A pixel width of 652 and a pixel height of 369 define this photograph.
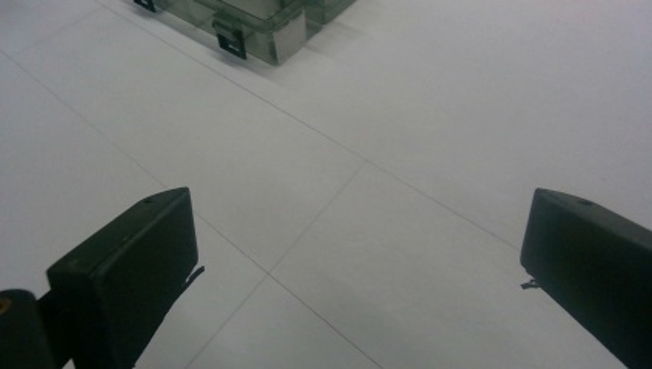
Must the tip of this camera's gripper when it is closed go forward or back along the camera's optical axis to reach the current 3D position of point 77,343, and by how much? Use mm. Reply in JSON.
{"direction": "back", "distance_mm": 54}

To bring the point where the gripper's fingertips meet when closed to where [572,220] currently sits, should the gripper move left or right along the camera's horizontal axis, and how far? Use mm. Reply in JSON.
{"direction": "right", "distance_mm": 47}

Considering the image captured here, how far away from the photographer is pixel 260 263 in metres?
0.184

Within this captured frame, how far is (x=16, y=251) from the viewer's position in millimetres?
194

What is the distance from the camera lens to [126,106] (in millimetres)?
249

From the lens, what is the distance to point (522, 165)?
8.27 inches

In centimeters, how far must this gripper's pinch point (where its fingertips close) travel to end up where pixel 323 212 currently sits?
8.7

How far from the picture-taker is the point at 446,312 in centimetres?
16.8

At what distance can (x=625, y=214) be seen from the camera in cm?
19.0

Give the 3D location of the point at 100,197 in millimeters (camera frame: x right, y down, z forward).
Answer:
(-142, 8, 210)

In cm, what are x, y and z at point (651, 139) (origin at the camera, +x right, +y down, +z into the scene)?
(21.1, -2.9, 21.6)

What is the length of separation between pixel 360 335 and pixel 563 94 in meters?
0.220

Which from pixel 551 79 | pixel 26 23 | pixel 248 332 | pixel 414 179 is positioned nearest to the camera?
pixel 248 332

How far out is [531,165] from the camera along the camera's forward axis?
0.210 metres

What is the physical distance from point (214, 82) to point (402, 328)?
0.216 m

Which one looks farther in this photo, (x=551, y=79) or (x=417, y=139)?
(x=551, y=79)

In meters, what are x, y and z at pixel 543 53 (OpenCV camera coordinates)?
(0.172, -0.103, 0.261)

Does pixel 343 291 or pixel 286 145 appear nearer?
pixel 343 291

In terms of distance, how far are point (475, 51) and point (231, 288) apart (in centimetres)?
25.0

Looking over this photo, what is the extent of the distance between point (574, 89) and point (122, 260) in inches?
11.54

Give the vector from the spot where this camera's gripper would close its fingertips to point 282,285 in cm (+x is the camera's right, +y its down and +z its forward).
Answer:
(-3.2, 4.7, 6.6)

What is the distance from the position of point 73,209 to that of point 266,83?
0.153 meters

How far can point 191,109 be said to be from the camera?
0.245 meters

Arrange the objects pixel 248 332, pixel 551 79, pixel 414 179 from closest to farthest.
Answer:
pixel 248 332, pixel 414 179, pixel 551 79

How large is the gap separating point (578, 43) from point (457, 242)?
0.208m

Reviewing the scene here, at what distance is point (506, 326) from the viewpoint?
0.164m
